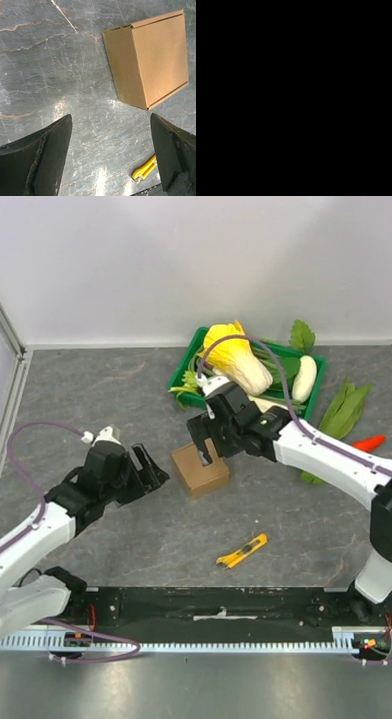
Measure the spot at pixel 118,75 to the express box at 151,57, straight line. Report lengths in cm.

I'd say 5.4 centimetres.

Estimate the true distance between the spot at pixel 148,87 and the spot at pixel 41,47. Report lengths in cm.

Roughly 14.0 centimetres.

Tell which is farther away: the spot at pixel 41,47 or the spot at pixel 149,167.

That would be the spot at pixel 149,167.

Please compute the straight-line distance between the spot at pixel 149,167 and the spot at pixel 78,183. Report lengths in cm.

I get 15.8 centimetres.

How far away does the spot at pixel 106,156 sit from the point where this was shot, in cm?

27.4 centimetres, roughly.

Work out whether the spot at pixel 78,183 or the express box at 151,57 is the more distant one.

Farther: the spot at pixel 78,183

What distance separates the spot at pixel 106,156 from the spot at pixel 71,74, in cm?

15.2 centimetres or so.

